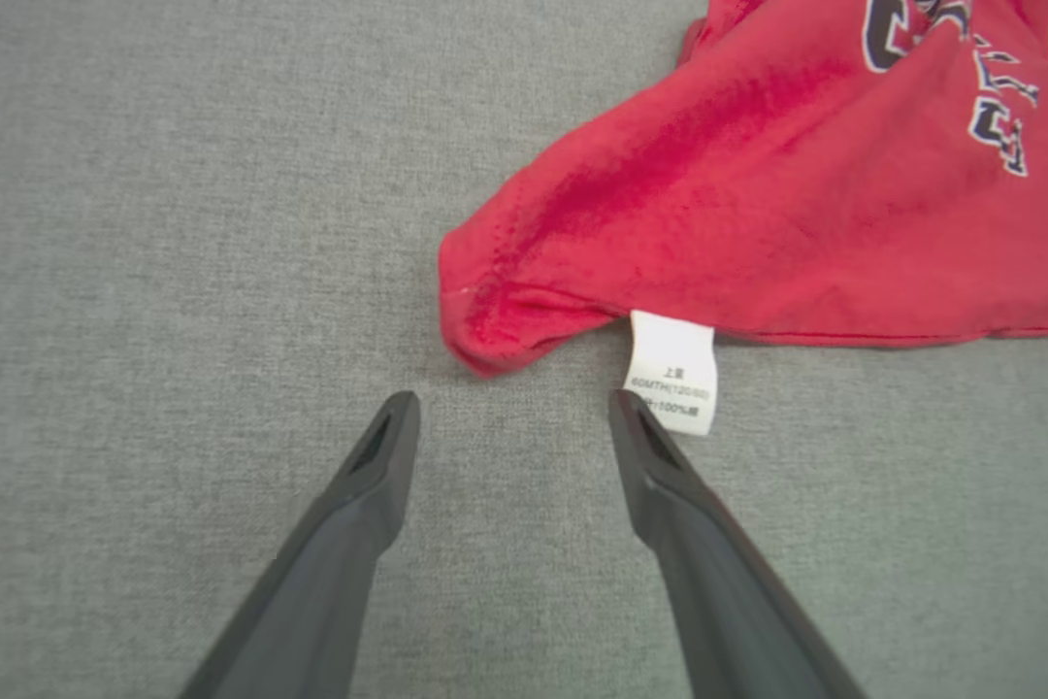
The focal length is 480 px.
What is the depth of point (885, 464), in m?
0.145
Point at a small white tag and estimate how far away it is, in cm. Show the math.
Position in the image: (673, 375)
Edges: (629, 369), (716, 377)
Size in pixels = √((716 − 629)² + (377 − 369)²) = 87 px
Actual size ≈ 2.4 cm
Depth = focal length × actual size / size in pixels = 480 × 2.4 / 87 = 13.2 cm
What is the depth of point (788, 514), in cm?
13.5
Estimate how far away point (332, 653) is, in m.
0.063
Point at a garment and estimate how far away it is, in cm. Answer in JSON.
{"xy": [863, 185], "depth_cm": 15.6}
